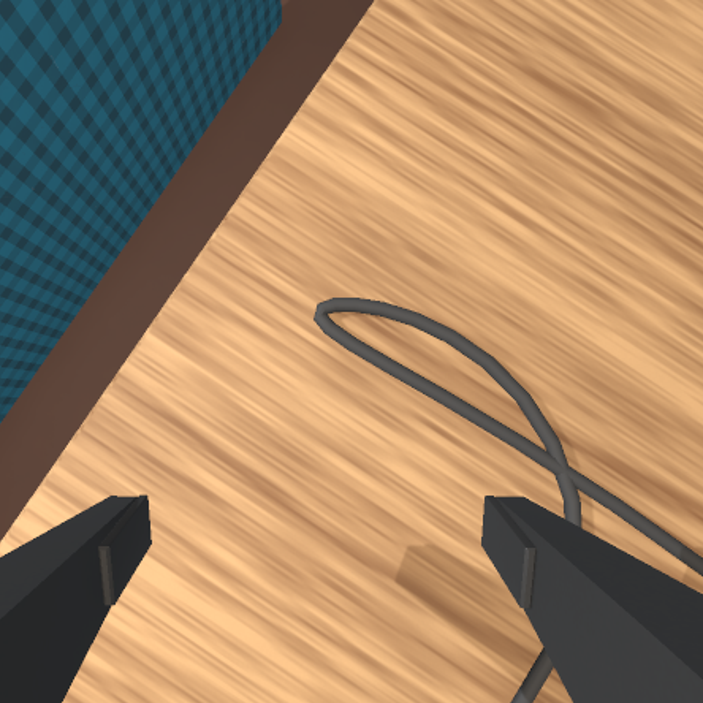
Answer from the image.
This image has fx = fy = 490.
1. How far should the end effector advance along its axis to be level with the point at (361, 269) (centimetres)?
7.2 centimetres
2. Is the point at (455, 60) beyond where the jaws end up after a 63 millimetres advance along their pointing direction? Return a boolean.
True
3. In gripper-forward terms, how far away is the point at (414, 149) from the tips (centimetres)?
8.3 centimetres
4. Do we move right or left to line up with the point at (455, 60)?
Right
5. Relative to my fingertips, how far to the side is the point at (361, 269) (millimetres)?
Right by 16 millimetres
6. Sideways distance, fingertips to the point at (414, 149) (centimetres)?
Right by 3.3 centimetres
